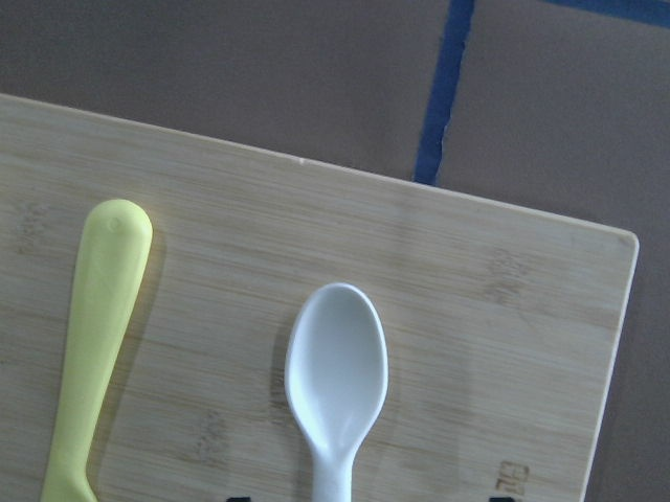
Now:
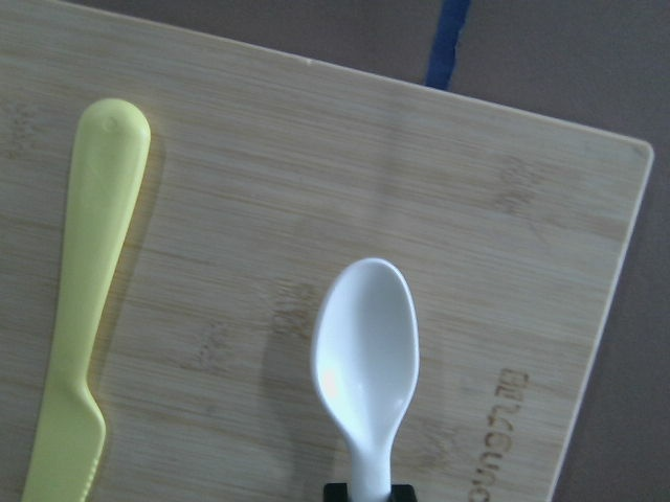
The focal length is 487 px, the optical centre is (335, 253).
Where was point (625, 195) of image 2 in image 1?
[615, 283]
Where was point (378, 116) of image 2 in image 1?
[369, 211]
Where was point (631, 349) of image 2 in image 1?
[632, 438]
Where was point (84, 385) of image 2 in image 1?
[82, 476]
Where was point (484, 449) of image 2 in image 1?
out of view
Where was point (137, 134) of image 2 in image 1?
[139, 233]
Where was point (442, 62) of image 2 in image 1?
[430, 157]
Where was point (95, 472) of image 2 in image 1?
out of view
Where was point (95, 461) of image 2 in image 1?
out of view
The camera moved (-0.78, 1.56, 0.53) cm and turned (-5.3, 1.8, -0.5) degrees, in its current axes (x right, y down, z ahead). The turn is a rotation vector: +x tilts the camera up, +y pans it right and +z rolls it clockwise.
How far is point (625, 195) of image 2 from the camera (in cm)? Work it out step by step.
Same point in image 1: (615, 283)
Lens distortion: small
Corrected for the turn = (615, 283) rotated by (5.3, -1.8, 0.5) degrees = (594, 240)
Parallax in y = 240 - 195 = 45 px
Pixels from centre = 240 - 253 = -13 px
Depth = (focal length * move down - pixels from centre * move ahead) / parallax = (487 * 1.56 - (-13) * 0.53) / 45 = (759.72 - (-6.89)) / 45 = 766.61 / 45 = 17.0 cm
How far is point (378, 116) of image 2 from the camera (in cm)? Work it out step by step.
Same point in image 1: (369, 211)
Lens distortion: small
Corrected for the turn = (369, 211) rotated by (5.3, -1.8, 0.5) degrees = (355, 165)
Parallax in y = 165 - 116 = 49 px
Pixels from centre = 165 - 253 = -88 px
Depth = (focal length * move down - pixels from centre * move ahead) / parallax = (487 * 1.56 - (-88) * 0.53) / 49 = (759.72 - (-46.64)) / 49 = 806.36 / 49 = 16.5 cm
